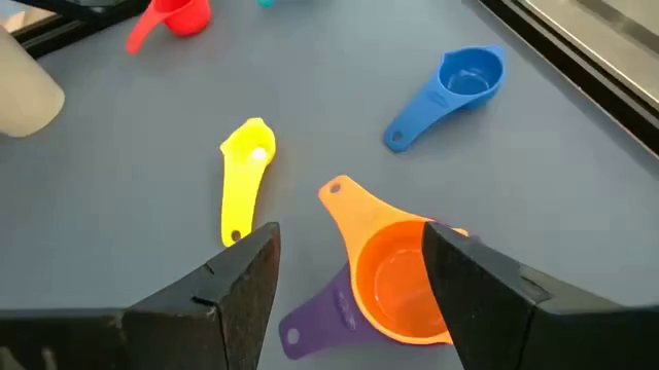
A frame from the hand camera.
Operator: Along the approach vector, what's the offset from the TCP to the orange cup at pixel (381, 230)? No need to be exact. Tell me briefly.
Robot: 112mm more.
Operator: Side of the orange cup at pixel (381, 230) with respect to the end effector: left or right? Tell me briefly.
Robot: Looks like right.
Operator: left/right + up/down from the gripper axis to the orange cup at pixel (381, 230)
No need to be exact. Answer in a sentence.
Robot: Move 26mm to the right and 56mm down.
